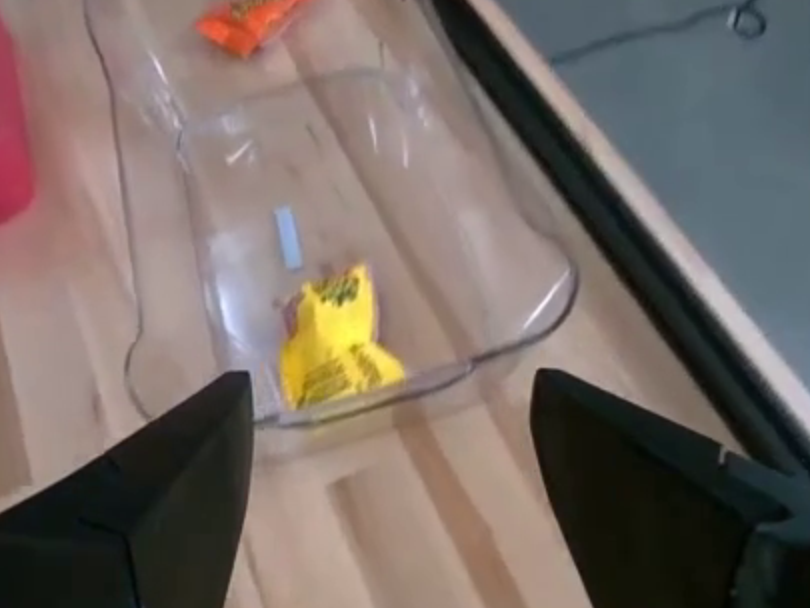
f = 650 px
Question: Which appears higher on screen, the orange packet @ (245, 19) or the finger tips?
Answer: the orange packet @ (245, 19)

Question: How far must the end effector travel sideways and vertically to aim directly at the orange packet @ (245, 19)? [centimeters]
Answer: left: 7.6 and up: 7.1

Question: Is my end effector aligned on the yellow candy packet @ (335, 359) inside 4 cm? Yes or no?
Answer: no

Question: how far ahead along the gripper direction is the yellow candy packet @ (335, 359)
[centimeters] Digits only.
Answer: 18.0

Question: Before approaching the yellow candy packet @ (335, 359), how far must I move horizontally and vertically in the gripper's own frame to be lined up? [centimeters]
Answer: left: 1.4 and down: 8.5

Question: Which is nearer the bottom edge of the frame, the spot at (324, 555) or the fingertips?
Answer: the spot at (324, 555)

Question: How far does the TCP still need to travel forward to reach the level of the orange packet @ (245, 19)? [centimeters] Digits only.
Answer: 37.1

